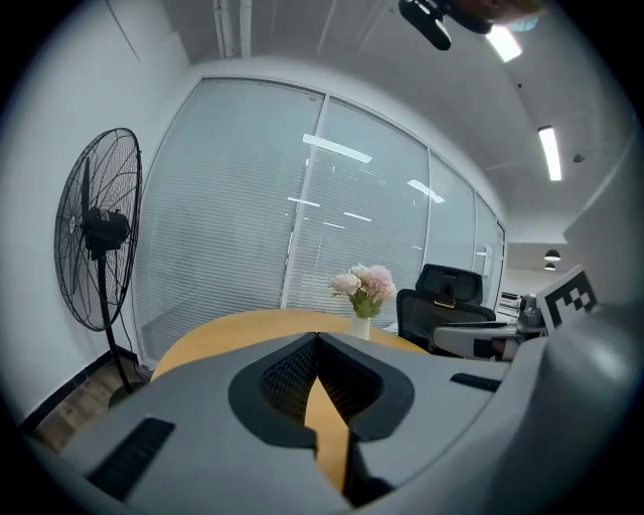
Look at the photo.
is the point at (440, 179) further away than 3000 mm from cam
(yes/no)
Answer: no
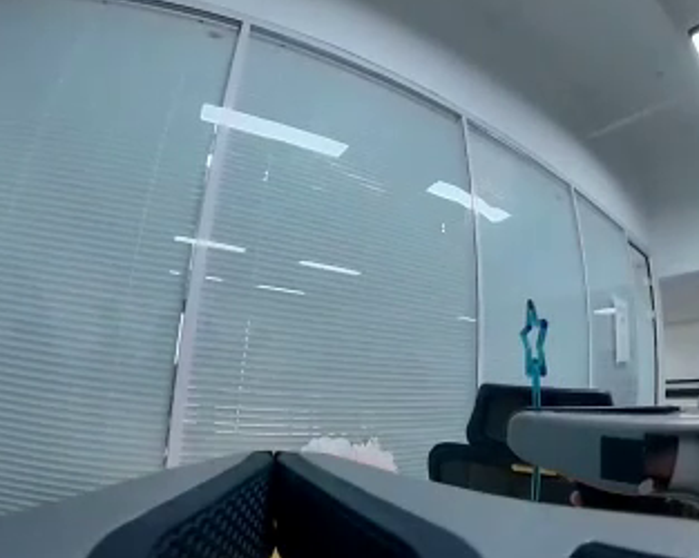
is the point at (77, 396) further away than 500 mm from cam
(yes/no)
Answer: yes
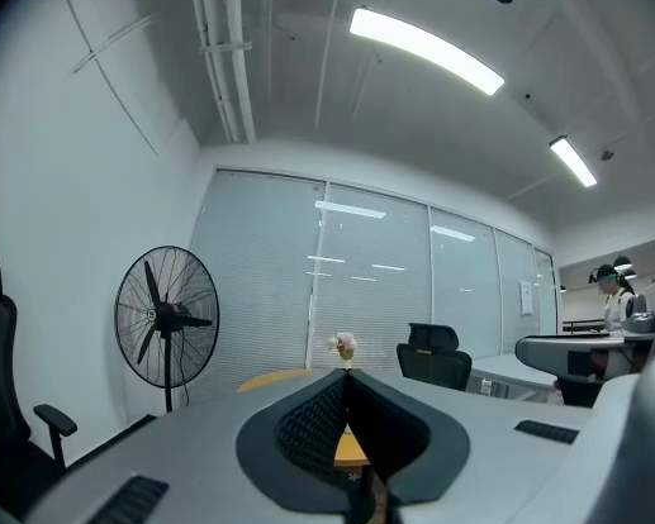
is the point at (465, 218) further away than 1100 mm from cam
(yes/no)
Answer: yes
